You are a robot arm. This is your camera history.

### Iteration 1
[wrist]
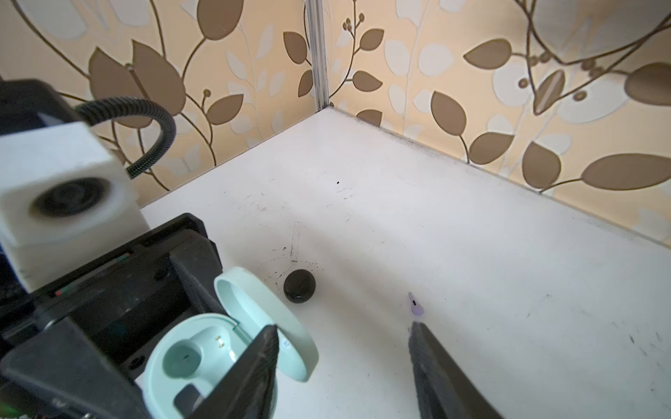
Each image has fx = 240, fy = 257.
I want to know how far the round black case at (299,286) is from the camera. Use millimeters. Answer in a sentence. Along the camera's viewing axis, the round black case at (299,286) is 357mm out.

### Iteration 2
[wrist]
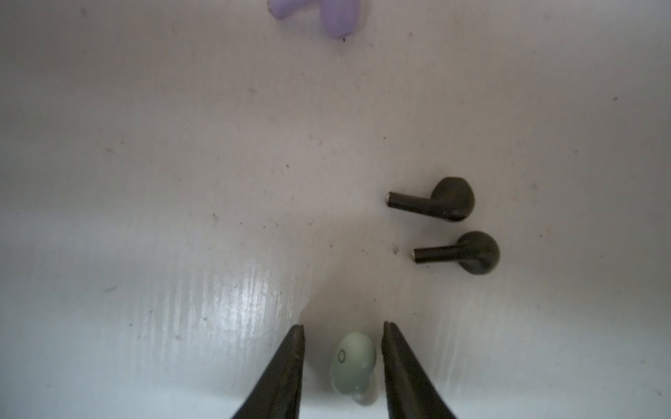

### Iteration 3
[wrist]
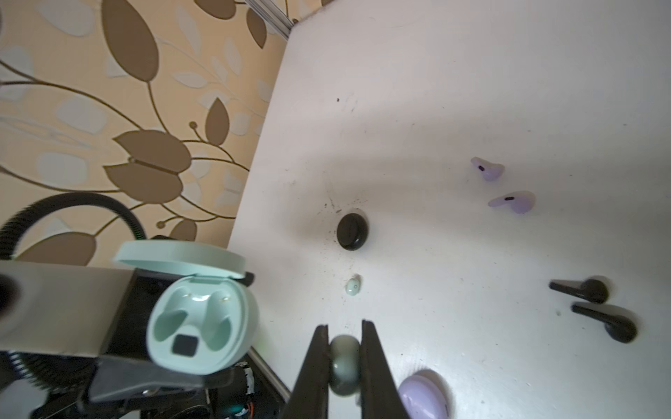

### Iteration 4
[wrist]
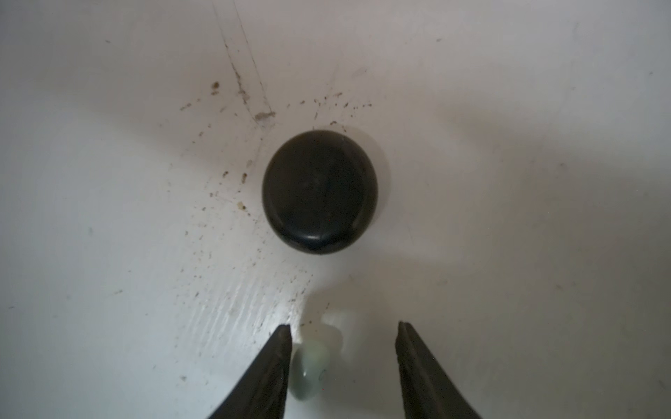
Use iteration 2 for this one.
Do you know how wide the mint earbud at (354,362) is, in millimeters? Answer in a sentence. To fit around the mint earbud at (354,362), the fingers should spread 17mm.
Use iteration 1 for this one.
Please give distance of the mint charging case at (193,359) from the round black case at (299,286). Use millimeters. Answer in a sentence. The 3D distance between the mint charging case at (193,359) and the round black case at (299,286) comes to 255mm.
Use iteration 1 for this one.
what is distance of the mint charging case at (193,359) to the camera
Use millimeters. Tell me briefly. The depth of the mint charging case at (193,359) is 107mm.
